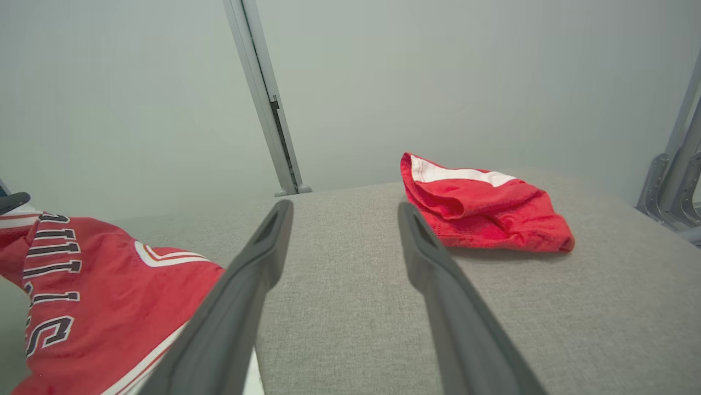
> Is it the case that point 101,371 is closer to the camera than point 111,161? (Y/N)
Y
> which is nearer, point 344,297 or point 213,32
point 344,297
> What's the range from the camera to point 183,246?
about 0.368 m
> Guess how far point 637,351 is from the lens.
about 0.170 m
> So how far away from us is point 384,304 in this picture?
about 0.235 m
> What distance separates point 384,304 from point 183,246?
about 0.295 m
